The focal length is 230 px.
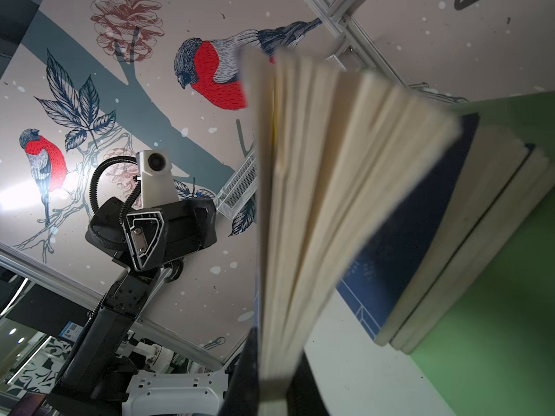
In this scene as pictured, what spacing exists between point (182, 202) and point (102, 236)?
0.447ft

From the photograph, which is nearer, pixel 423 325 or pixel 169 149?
pixel 423 325

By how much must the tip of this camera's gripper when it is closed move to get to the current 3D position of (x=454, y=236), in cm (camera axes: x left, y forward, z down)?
(-9.9, 3.5, -3.4)

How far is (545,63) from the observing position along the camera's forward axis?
38.1 cm

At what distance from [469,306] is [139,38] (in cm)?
76.4

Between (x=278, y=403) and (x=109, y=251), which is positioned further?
(x=109, y=251)

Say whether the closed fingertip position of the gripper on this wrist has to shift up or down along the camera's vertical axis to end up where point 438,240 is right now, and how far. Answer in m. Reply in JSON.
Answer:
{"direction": "up", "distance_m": 0.032}

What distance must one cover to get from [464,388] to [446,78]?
2.059ft

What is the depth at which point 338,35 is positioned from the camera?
0.61 m

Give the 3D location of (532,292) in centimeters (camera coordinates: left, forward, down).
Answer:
(-12.7, 12.0, 3.9)

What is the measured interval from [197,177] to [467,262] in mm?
655

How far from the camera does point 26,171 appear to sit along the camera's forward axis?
23.82 inches

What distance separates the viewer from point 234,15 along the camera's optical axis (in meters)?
0.58

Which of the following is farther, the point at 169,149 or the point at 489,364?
the point at 169,149

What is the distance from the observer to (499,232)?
0.14 meters

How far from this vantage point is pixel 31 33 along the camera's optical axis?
52.5 cm

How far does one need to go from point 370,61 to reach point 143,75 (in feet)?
1.97

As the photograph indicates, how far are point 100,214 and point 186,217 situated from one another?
0.424ft

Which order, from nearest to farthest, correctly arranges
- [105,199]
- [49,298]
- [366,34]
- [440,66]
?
[440,66] → [366,34] → [105,199] → [49,298]

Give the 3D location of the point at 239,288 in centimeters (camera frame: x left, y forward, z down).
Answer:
(13.0, 80.3, 25.8)

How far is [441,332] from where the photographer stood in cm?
14.1

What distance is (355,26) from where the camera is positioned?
593mm

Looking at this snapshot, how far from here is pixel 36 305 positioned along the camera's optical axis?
735 millimetres

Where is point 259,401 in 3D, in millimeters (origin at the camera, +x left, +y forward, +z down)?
(5, 67, 52)

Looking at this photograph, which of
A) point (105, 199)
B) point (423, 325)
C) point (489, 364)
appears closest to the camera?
point (489, 364)

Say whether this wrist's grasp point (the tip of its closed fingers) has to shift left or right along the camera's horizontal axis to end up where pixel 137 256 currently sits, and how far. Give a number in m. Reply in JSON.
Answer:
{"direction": "left", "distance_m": 0.156}

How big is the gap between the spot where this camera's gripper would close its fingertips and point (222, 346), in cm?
89.8
